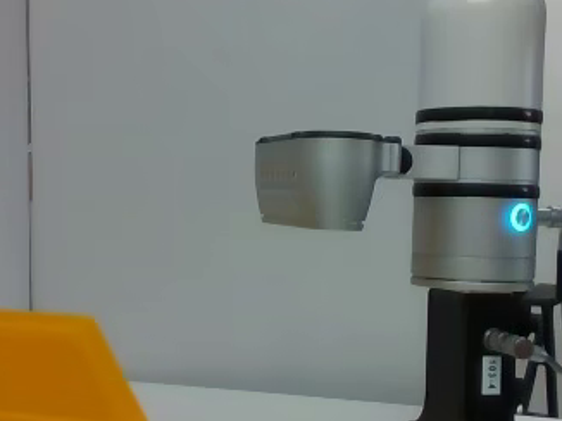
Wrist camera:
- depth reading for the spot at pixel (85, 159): 93.0 cm
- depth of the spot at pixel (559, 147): 250.1 cm
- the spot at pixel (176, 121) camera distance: 91.2 cm
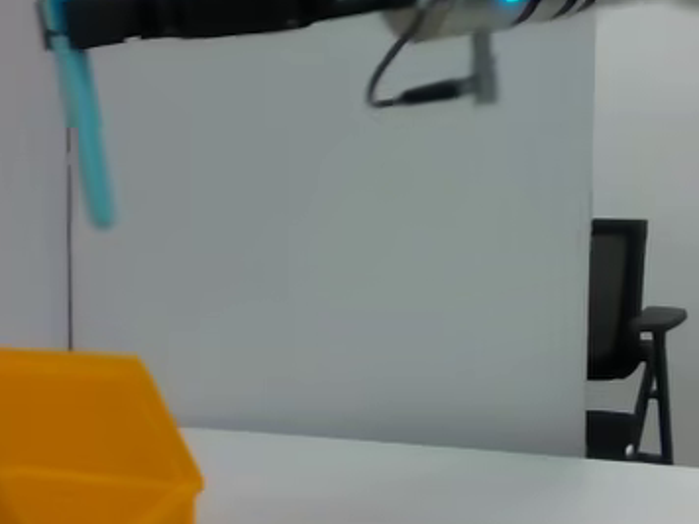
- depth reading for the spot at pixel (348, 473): 80.4 cm
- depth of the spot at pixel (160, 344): 94.1 cm
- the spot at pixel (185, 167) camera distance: 92.0 cm
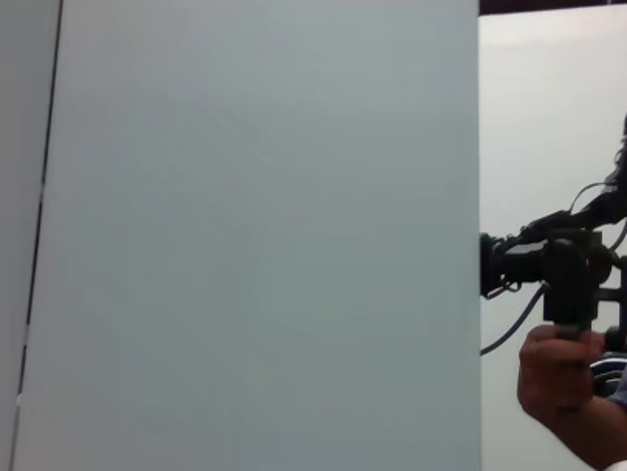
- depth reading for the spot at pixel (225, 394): 79.9 cm
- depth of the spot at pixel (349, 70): 86.2 cm
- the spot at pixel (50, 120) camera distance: 87.7 cm
